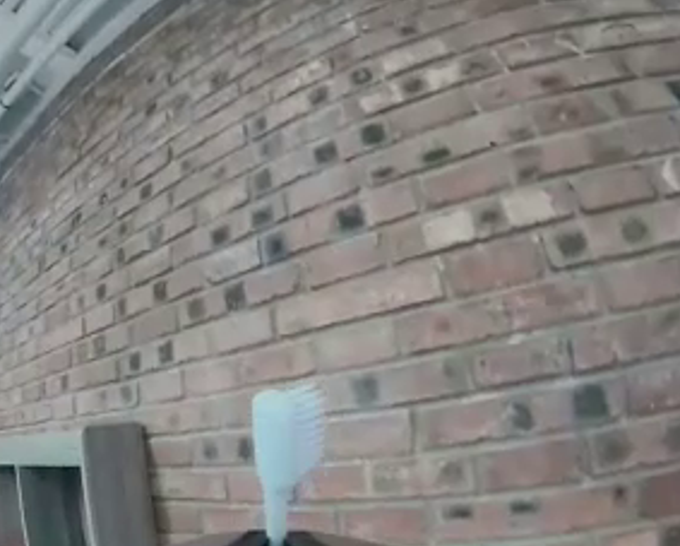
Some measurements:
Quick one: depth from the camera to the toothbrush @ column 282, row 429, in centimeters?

Depth: 9.5cm.

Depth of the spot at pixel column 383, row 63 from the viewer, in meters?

0.581m, roughly.

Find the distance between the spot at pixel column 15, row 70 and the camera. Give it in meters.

Around 0.994m.

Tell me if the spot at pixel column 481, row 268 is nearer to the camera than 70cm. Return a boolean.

True

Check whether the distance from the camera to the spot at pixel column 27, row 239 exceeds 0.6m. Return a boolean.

True

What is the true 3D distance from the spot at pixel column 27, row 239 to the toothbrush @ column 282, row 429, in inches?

About 49.1in, straight-line.

